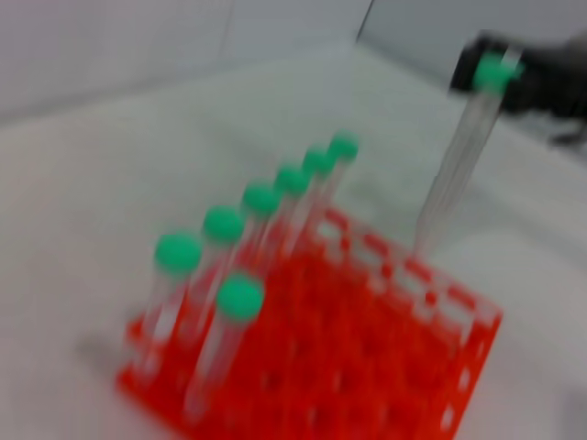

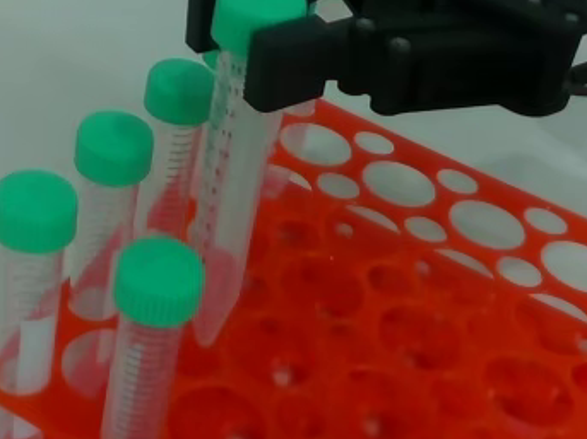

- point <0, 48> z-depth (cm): 47
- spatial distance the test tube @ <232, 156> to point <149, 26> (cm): 26
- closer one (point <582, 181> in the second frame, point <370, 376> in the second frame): point <370, 376> in the second frame
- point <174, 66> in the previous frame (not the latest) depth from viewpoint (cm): 58
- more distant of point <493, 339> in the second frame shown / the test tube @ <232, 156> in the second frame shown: point <493, 339> in the second frame shown
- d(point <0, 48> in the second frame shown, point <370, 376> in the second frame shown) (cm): 25
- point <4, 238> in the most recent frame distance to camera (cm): 24
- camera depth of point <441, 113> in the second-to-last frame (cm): 77
